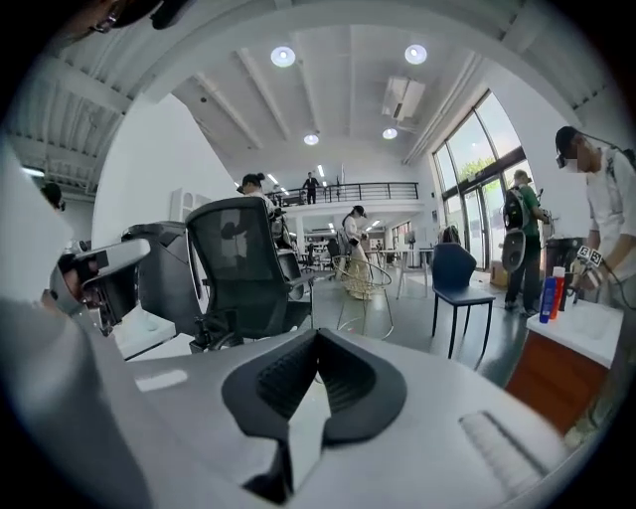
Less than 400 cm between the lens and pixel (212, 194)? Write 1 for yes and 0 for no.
1
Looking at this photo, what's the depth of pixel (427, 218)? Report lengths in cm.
~490 cm
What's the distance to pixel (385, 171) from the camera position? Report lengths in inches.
~212 in
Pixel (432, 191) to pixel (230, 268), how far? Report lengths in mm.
~6333 mm
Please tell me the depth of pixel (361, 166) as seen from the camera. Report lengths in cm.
~547 cm
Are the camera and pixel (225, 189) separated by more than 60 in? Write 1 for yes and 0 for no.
1
